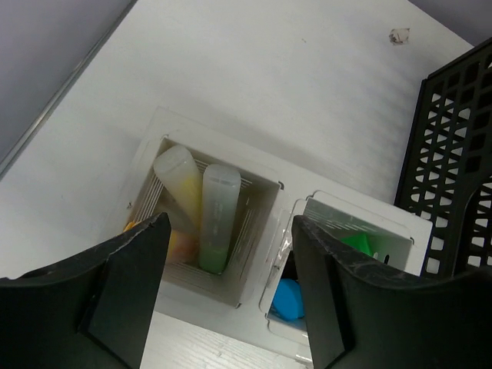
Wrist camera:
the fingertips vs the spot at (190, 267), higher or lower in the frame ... higher
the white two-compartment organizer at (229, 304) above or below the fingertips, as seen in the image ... below
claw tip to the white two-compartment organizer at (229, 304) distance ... 5.2 centimeters
